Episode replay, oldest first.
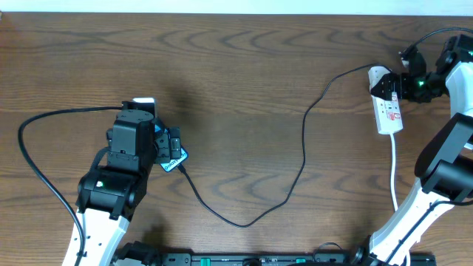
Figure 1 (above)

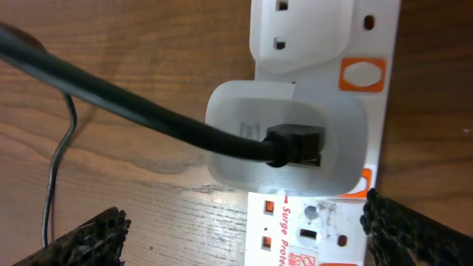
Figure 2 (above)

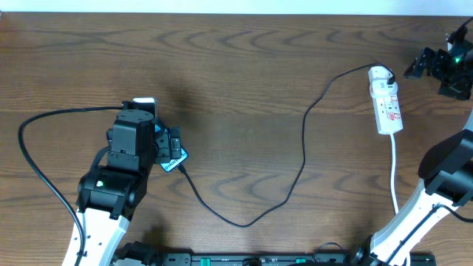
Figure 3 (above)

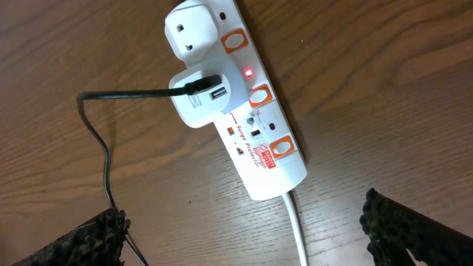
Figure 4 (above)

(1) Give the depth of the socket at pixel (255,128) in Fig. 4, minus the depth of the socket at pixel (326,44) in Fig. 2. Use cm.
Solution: 12.0
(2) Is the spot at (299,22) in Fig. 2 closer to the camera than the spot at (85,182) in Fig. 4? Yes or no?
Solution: yes
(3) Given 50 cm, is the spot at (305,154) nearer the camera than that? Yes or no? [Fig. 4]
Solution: yes
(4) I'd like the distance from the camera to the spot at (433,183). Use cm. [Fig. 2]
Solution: 13.1
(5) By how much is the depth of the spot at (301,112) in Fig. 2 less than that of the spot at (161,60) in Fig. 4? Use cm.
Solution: 17.2
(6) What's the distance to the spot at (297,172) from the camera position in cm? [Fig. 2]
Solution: 9.6
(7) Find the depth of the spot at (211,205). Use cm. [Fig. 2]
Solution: 17.9
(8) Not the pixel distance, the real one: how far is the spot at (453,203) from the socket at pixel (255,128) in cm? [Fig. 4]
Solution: 20.7
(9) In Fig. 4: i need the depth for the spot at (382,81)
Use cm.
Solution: 21.8
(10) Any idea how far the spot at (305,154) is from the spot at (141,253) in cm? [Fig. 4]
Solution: 28.9
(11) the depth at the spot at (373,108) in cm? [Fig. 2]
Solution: 11.6
